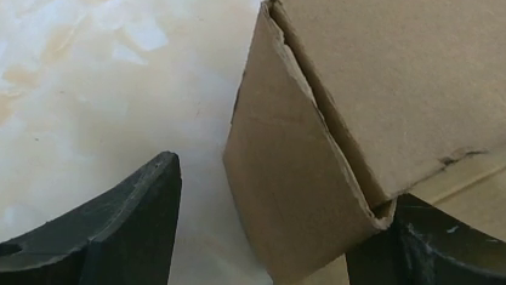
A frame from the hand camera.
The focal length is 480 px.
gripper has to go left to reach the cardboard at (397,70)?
No
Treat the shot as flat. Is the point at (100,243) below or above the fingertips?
Below
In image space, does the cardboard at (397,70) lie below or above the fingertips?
Above
